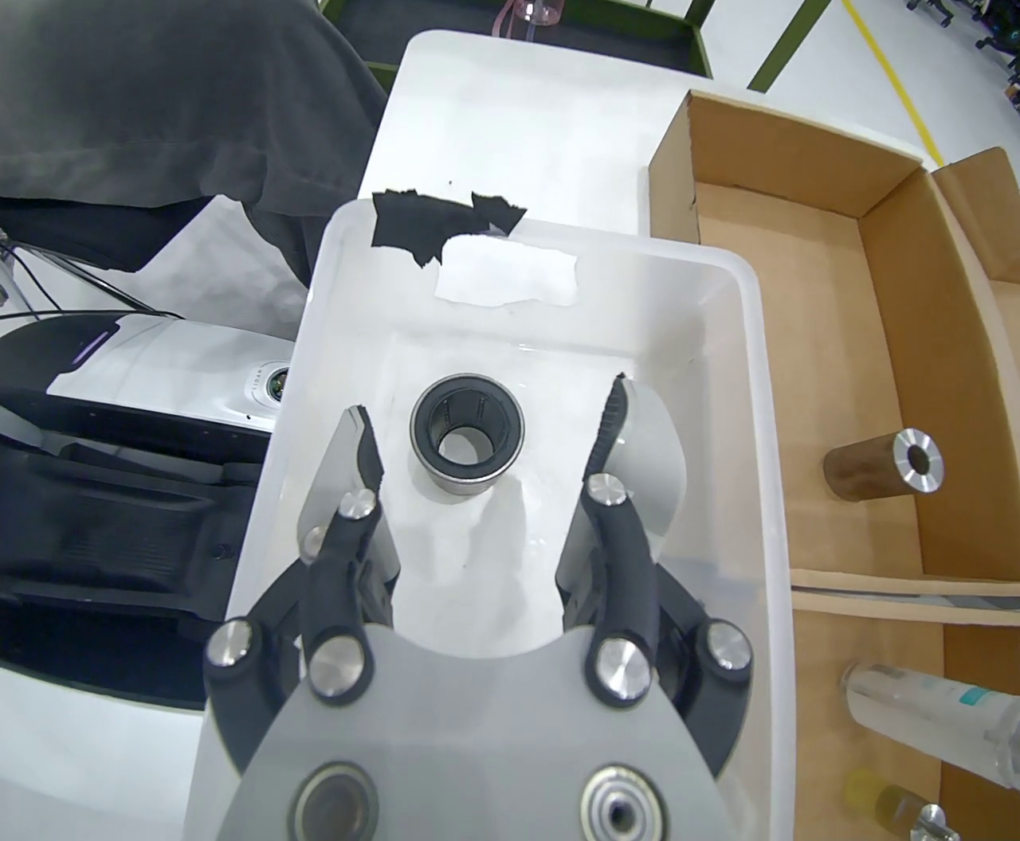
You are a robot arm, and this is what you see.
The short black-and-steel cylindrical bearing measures 0.052 m across.
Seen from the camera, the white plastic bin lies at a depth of 0.162 m.
